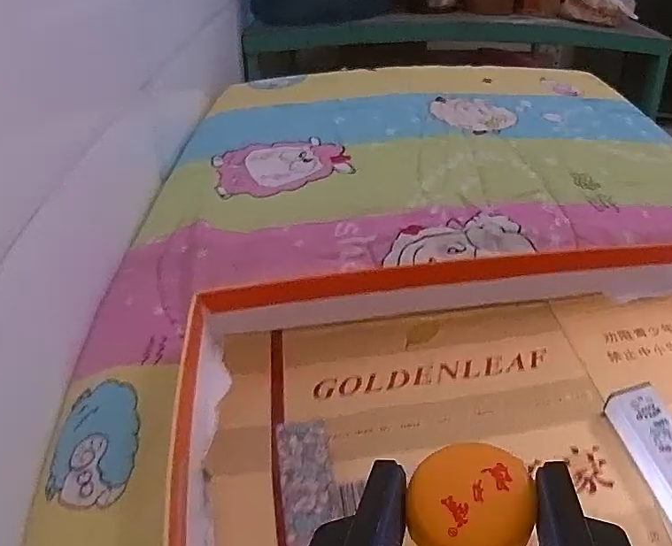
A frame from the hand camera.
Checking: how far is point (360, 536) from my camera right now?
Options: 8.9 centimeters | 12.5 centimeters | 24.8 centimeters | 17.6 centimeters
8.9 centimeters

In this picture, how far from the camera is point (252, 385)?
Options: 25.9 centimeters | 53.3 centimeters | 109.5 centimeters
25.9 centimeters

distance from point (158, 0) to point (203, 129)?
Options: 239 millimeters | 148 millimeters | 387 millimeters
148 millimeters

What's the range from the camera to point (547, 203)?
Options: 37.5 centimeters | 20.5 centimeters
37.5 centimeters

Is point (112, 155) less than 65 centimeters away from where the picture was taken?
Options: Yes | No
Yes

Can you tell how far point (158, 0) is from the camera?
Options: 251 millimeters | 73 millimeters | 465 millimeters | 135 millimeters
465 millimeters

